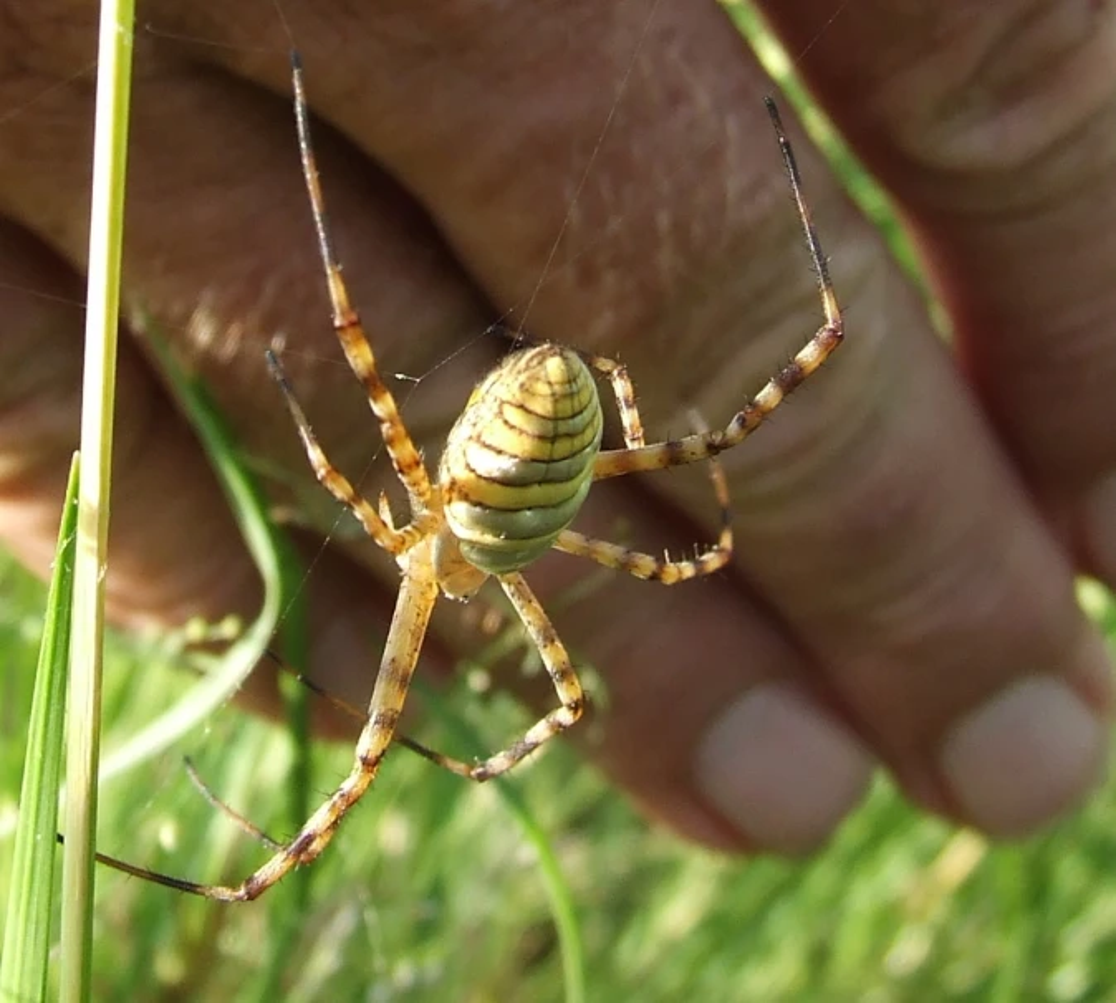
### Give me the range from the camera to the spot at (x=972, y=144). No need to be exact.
About 5 inches.

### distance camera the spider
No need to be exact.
About 4 inches.

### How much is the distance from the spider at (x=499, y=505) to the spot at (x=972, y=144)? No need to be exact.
About 2 inches.

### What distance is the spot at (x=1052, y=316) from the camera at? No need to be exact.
About 6 inches.

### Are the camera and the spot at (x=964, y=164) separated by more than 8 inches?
Nope.

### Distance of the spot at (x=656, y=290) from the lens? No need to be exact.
About 5 inches.

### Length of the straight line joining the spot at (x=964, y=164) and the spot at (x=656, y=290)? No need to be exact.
About 1 inch.

